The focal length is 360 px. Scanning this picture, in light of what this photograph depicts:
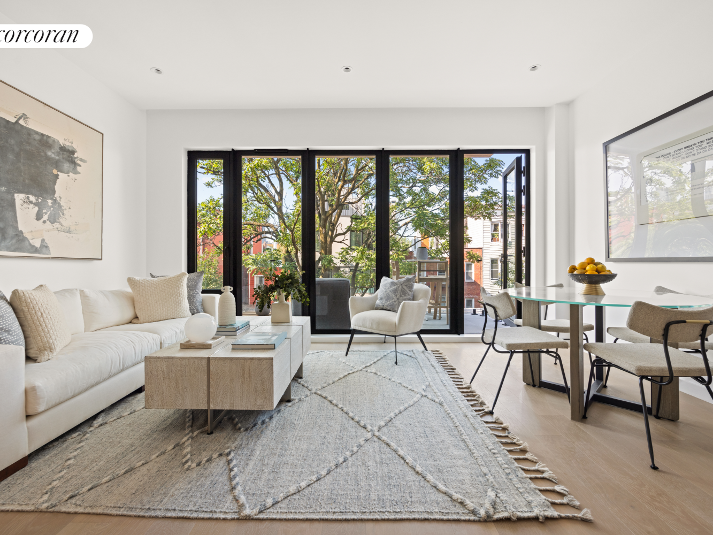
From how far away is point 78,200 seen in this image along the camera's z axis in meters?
3.19

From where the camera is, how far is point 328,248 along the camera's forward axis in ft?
14.3

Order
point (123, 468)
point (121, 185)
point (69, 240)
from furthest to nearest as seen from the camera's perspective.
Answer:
point (121, 185), point (69, 240), point (123, 468)

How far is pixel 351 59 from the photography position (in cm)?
312

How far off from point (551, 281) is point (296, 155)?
3331mm

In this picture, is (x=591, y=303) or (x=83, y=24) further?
(x=83, y=24)

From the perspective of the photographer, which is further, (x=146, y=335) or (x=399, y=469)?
(x=146, y=335)

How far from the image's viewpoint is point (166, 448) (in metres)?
1.77

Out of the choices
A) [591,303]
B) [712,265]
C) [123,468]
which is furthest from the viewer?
[712,265]

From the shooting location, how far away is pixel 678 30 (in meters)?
2.65

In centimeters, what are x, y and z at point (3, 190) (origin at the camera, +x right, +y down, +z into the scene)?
(-246, -54, 250)

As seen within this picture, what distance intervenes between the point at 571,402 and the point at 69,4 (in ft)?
13.6

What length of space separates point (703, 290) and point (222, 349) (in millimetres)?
3179

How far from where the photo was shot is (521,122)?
4173 mm

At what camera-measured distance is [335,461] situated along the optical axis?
5.36 feet

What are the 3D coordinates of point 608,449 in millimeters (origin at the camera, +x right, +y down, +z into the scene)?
(1250, 898, 1772)

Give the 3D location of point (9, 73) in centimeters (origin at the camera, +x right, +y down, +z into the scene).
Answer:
(-247, -139, 256)

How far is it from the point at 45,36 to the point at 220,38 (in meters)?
1.27

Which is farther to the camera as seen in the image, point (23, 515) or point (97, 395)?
point (97, 395)

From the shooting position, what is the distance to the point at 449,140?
4.18 meters

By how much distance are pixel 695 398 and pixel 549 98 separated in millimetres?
3084

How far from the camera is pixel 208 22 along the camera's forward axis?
8.70 feet

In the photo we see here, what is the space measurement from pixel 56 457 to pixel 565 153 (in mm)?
4930
